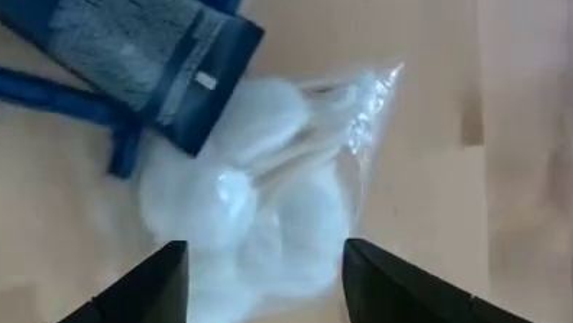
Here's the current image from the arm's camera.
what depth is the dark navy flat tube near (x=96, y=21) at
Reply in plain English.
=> The depth is 12.8 cm.
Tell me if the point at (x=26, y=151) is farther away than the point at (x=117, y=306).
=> yes
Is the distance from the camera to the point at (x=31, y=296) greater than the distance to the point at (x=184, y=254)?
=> yes
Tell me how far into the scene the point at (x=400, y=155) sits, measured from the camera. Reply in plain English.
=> Looks like 18.1 cm.
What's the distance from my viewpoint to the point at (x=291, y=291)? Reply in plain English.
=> 15.7 cm.
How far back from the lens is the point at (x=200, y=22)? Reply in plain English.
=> 14.1 cm from the camera.
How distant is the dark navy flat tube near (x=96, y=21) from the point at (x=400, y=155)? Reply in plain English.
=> approx 11.5 cm
